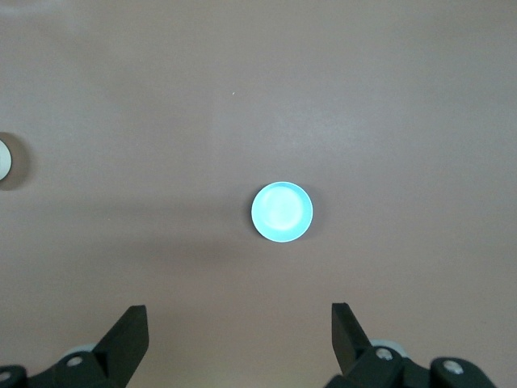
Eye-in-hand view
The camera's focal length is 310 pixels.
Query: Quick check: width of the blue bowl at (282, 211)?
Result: 12.5 centimeters
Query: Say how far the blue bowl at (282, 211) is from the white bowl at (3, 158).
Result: 57.6 centimeters
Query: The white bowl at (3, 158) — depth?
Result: 62.7 centimeters
